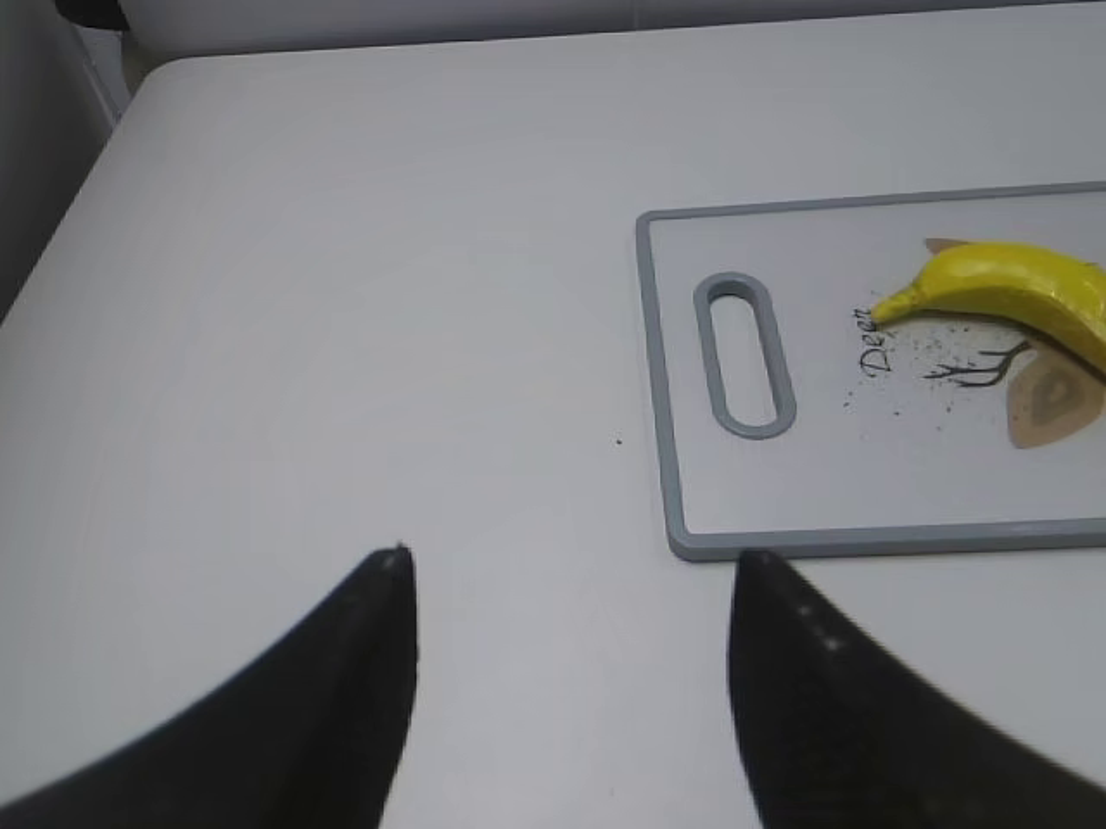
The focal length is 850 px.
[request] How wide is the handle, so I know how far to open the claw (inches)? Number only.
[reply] 1.6
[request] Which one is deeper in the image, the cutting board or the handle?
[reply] handle
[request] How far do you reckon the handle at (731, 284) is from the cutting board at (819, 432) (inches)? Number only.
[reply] 4.2
